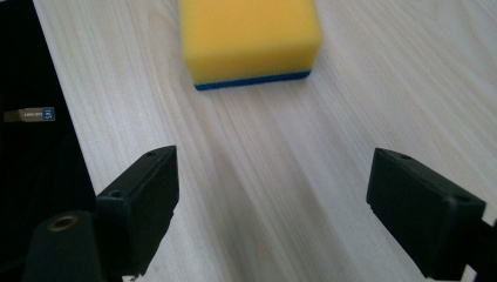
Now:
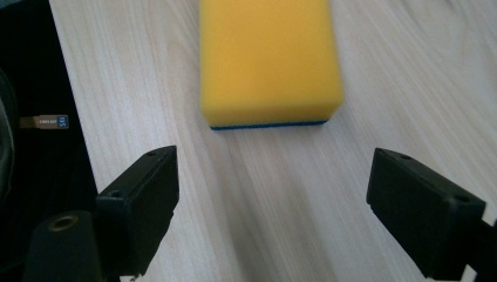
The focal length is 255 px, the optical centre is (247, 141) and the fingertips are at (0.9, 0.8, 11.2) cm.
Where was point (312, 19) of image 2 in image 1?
out of view
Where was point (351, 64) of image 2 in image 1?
[329, 20]
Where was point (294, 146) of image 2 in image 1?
[282, 104]
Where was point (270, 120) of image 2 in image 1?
[253, 73]
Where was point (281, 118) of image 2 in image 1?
[265, 69]
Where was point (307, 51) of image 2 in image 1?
out of view
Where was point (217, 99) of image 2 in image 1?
[198, 44]
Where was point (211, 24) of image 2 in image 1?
out of view
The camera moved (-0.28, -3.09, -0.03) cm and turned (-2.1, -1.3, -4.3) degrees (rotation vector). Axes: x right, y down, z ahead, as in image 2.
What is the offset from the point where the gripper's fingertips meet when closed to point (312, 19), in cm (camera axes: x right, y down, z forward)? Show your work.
Same point in image 1: out of view, so can't triangulate
Estimated depth ≈ 13.0 cm
Right of the camera = (x - centre x) · depth / focal length = (312 - 247) · 13.0 / 255 = 3.3 cm
Down from the camera = (y - centre y) · depth / focal length = (19 - 141) · 13.0 / 255 = -6.2 cm
Offset = (right, down, depth) - fingertips = (3.3, -6.2, 13.0) - (0.9, 0.8, 11.2) = (2.4, -7.0, 1.8) cm
Between the fingers? no
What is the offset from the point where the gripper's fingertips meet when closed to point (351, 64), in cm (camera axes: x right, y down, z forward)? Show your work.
Same point in image 1: (329, 20)
Lens distortion: small
Corrected for the turn = (329, 20) rotated by (2.1, 1.3, 4.3) degrees = (346, 14)
Shift in y = 14 - 64 = -50 px
Pixels from centre = 14 - 141 = -127 px
Depth = (focal length · move down - pixels from centre · move ahead) / shift = (255 · (-3.09) - (-127) · (-0.03)) / (-50) = (-787.95 - 3.81) / (-50) = -791.76 / (-50) = 15.8 cm
Right of the camera = (x - centre x) · depth / focal length = (351 - 247) · 15.8 / 255 = 6.4 cm
Down from the camera = (y - centre y) · depth / focal length = (64 - 141) · 15.8 / 255 = -4.8 cm
Offset = (right, down, depth) - fingertips = (6.4, -4.8, 15.8) - (0.9, 0.8, 11.2) = (5.5, -5.6, 4.6) cm
Between the fingers? no
